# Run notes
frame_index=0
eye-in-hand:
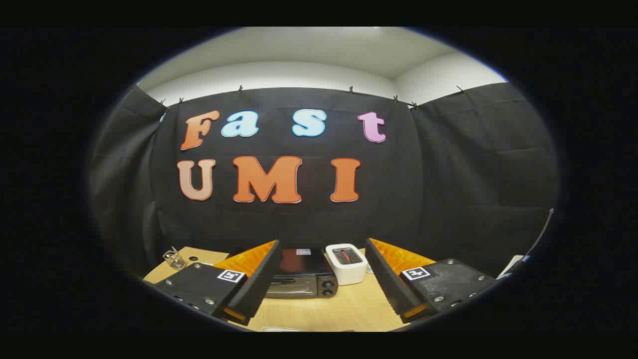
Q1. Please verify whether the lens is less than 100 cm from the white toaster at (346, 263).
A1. Yes.

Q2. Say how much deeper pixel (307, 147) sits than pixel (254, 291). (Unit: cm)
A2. 83.0 cm.

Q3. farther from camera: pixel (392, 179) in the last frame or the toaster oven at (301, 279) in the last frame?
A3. Pixel (392, 179) in the last frame.

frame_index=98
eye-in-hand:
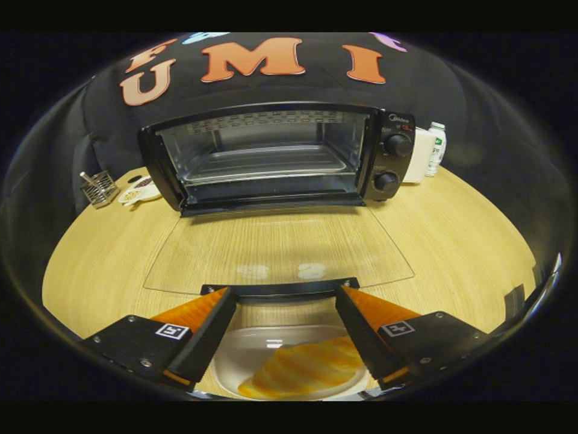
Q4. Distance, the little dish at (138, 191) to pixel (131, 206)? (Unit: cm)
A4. 5.1 cm.

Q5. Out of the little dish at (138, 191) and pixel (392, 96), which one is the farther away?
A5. Pixel (392, 96).

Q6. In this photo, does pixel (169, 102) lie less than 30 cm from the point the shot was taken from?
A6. No.

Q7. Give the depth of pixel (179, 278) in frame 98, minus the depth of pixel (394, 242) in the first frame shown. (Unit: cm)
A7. -78.6 cm.

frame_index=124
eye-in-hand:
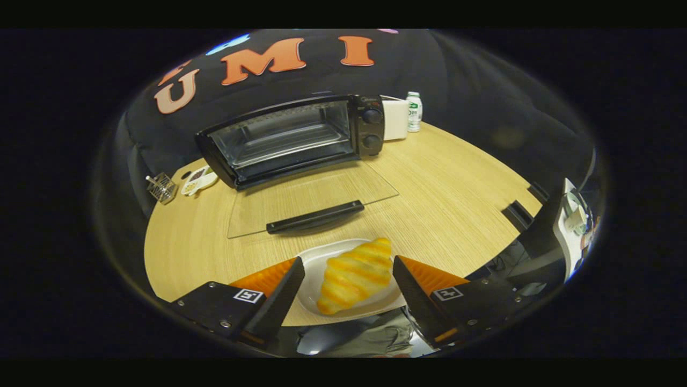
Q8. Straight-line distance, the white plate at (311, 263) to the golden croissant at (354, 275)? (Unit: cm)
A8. 7.3 cm.

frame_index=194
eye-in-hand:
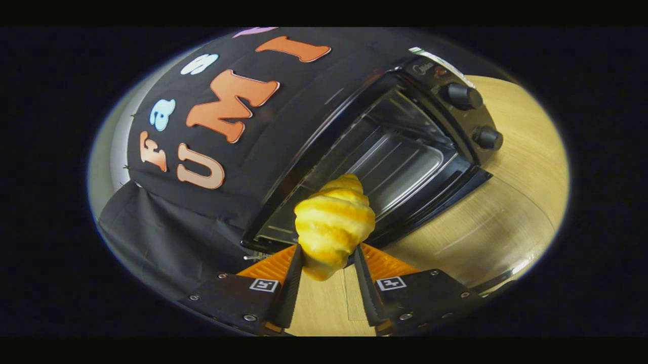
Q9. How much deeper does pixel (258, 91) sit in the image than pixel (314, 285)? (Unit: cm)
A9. 19.0 cm.

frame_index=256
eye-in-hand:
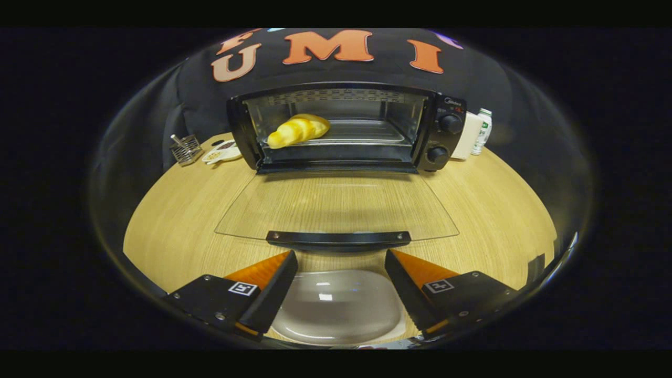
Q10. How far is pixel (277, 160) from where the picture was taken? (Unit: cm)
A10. 28.8 cm.

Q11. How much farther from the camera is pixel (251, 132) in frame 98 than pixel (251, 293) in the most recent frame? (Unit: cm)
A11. 32.3 cm.

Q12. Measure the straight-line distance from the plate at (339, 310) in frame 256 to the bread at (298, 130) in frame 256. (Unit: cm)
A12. 26.1 cm.

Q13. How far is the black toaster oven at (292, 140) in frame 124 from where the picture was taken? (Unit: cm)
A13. 37.1 cm.

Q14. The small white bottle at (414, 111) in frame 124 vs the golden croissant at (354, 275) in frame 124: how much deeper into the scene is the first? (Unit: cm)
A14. 29.6 cm.

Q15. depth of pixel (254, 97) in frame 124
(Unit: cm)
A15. 57.9 cm.

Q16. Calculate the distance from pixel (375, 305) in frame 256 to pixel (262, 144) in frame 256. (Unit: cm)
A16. 31.2 cm.

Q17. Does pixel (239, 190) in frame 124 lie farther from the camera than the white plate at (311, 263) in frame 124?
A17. Yes.

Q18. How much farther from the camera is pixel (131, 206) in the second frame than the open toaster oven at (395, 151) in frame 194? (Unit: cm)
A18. 14.3 cm.

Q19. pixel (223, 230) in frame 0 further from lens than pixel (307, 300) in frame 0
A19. Yes.

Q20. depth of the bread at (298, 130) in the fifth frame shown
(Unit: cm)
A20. 23.1 cm.

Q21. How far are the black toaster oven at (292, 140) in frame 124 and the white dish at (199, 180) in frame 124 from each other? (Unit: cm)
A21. 34.4 cm.

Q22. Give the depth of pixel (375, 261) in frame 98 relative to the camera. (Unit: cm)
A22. 21.5 cm.

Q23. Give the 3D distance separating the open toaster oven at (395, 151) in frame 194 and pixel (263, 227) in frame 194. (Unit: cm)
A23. 21.5 cm.

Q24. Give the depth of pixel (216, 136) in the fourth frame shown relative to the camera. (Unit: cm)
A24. 59.8 cm.

